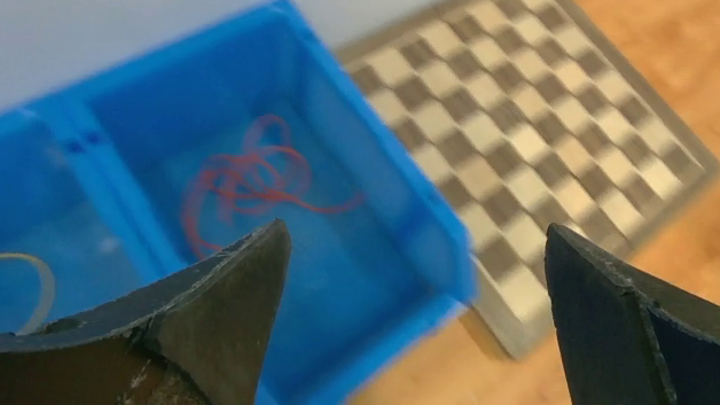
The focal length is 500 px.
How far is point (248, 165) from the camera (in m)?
0.39
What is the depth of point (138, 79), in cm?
29.4
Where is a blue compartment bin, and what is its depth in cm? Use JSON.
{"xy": [198, 107], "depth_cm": 35.3}
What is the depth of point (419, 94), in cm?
43.0
